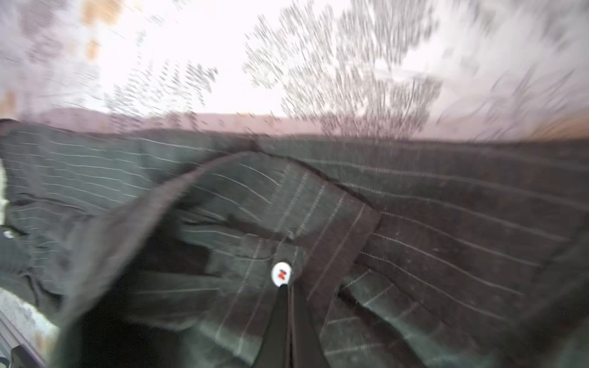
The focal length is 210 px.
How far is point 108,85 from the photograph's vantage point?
219 mm

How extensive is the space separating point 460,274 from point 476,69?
3.56 inches

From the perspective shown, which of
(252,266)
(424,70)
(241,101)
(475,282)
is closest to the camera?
(475,282)

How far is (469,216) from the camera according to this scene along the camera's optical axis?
88mm

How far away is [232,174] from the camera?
0.129 meters

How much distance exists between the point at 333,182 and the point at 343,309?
0.065 metres

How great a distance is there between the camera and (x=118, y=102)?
0.213m

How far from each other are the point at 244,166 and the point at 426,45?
11.6 centimetres

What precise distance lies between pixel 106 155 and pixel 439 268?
10.27 inches

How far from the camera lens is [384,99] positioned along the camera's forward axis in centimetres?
11.6

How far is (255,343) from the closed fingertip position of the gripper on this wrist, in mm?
44

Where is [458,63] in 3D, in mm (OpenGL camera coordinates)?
(83, 54, -102)

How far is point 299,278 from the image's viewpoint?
11.4 cm

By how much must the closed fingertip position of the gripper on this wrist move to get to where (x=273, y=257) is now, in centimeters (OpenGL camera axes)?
(-1.0, 0.7, -2.9)

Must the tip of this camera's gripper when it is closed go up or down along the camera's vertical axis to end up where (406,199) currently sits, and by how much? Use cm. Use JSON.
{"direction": "up", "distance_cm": 4.1}

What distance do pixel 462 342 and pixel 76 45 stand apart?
41.4 centimetres

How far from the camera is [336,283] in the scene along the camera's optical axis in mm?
112

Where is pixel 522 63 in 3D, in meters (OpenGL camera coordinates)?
(0.104, 0.049, -0.093)

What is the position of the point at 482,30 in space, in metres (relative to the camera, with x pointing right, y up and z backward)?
(0.091, 0.066, -0.098)

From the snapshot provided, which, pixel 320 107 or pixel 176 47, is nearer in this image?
pixel 320 107

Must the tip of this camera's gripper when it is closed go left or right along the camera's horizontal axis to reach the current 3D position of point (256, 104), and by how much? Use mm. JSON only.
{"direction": "left", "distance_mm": 25}

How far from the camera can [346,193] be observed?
0.366 feet

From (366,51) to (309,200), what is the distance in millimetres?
86

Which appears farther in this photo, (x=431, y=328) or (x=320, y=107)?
(x=320, y=107)

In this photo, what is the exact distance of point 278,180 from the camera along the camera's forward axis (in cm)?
12.5

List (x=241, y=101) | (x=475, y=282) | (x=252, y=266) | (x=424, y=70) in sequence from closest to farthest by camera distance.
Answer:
1. (x=475, y=282)
2. (x=424, y=70)
3. (x=252, y=266)
4. (x=241, y=101)
